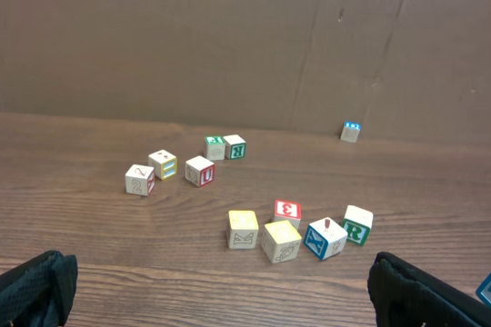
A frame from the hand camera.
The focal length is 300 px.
**How far from the camera would you say the plain wooden cube at pixel (280, 239) is?**
30.5 cm.

**the number block at pixel (325, 241) less than 60 cm from the end effector fingertips
True or false?**
True.

**how much do we shift the wrist sideways to center the fingers on the plain wooden cube at pixel (280, 239)**
Right: 7.1 cm.

